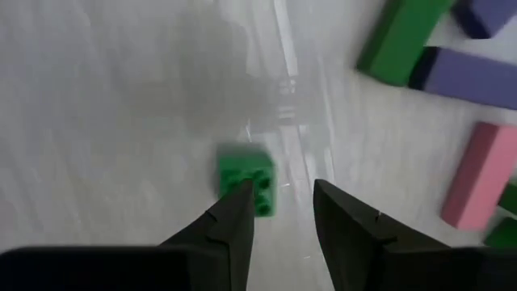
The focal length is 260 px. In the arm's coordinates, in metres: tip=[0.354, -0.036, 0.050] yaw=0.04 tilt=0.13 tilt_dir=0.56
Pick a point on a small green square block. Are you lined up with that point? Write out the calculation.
Small green square block: at (247, 163)
Going straight down, the gripper lands at: (270, 159)
Error right in the picture ≈ -0.012 m
Error up in the picture ≈ -0.003 m
Picture right, in the arm's axes = (cos(yaw), sin(yaw)) = (cos(0.04), sin(0.04)) = (0.999, 0.040)
Picture up, in the arm's axes = (-sin(yaw), cos(yaw)) = (-0.040, 0.999)
Move = error right × picture right + error up × picture up = -0.012 × (0.999, 0.040) + (-0.003) × (-0.040, 0.999) = (-0.012, -0.003) m
Target = tip + move = (0.354, -0.036) + (-0.012, -0.003) = (0.342, -0.039) m
Length of the move = √((-0.012)² + (-0.003)²) = 0.012 m
Lined up (within 0.02 m)? 0.012 < 0.02, so yes
